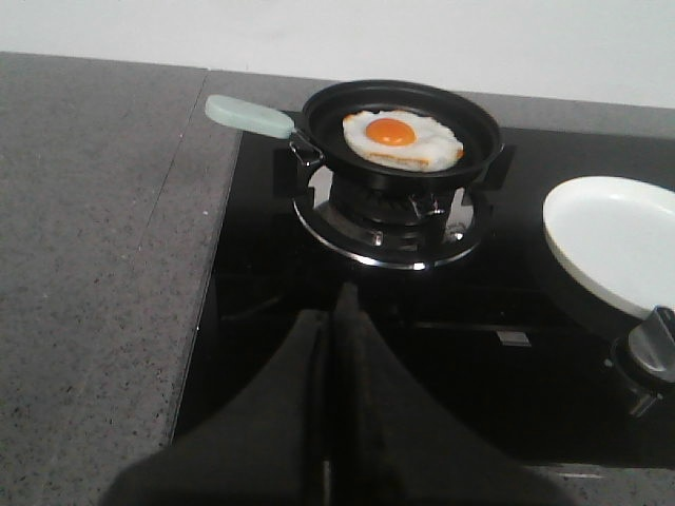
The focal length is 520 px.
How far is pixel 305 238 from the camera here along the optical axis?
433mm

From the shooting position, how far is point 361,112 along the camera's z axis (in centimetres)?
46.9

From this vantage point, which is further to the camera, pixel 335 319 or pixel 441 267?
pixel 441 267

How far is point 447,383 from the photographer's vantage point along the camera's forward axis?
13.31 inches

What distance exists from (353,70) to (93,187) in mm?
370

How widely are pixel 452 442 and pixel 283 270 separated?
33.9cm

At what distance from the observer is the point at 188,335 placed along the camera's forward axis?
351mm

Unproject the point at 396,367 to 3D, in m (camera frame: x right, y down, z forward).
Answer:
(0.010, 0.025, 0.093)

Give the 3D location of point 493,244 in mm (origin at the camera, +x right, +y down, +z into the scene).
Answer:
(135, 13, 452)

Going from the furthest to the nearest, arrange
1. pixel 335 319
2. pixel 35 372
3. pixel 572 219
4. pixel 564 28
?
pixel 564 28 → pixel 572 219 → pixel 35 372 → pixel 335 319

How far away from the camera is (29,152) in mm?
492

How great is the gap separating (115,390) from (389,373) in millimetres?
278

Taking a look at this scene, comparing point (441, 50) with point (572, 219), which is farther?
point (441, 50)

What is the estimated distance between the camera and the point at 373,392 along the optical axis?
82 millimetres

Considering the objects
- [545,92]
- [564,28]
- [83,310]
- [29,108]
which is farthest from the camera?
[545,92]

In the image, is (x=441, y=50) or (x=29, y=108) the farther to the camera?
(x=441, y=50)

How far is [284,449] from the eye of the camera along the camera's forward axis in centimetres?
6.4

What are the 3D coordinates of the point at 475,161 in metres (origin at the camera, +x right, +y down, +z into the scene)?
(0.111, -0.055, 0.419)

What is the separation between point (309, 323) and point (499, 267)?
0.35 m

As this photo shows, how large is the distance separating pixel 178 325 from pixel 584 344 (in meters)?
0.29

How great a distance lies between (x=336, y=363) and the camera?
110 mm

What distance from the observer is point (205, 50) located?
2.169ft

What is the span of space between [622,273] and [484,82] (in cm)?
36.1
